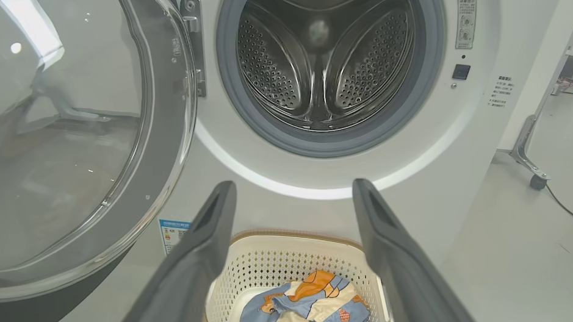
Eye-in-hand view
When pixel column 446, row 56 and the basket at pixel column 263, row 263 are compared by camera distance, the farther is the basket at pixel column 263, row 263.
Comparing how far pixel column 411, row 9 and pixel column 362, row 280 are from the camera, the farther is pixel column 362, row 280.
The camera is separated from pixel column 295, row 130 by 0.50 m.
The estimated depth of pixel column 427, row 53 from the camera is 0.42 m.
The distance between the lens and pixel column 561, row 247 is 0.79 m.
